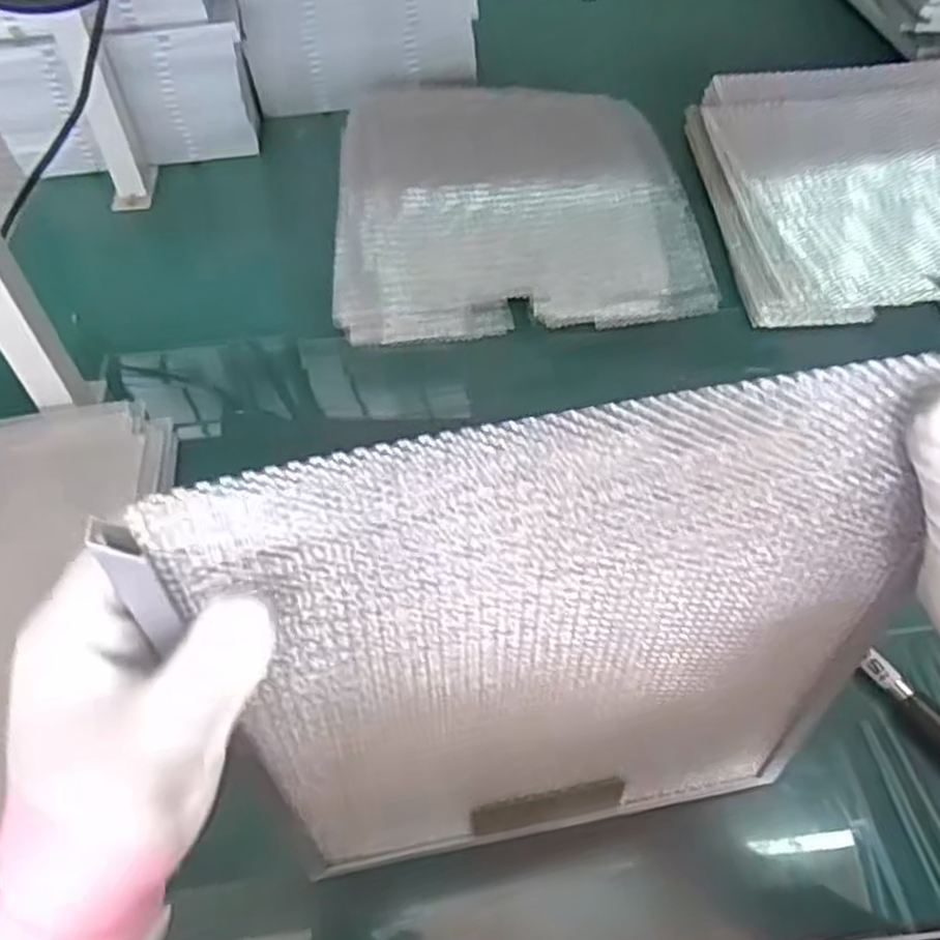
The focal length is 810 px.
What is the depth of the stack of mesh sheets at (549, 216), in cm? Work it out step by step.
Opposite edges: (334, 250), (699, 228)
True span ≈ 34.4 cm
Apparent span = √((699 - 334)² + (250 - 228)²) = 366 px
Distance = focal length × true span / apparent span = 810 × 34.4 / 366 = 76.1 cm
